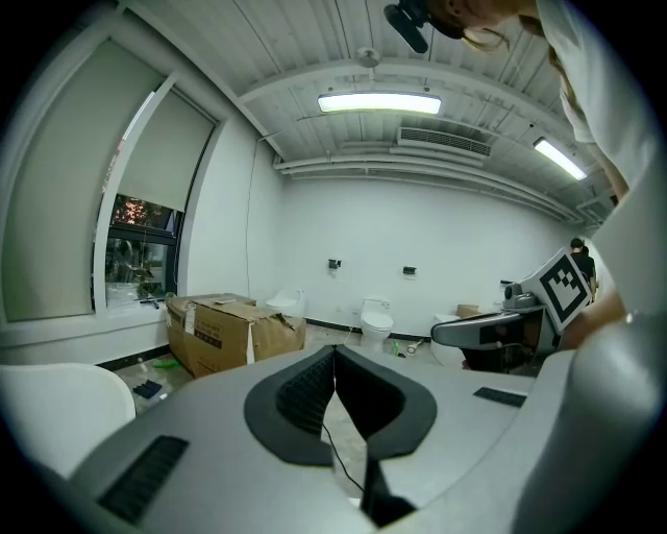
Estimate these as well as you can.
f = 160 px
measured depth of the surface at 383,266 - 2.32 metres
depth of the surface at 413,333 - 2.19 metres
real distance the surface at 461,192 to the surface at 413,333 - 2.43 metres
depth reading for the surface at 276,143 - 2.00 metres
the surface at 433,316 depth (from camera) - 2.12 metres
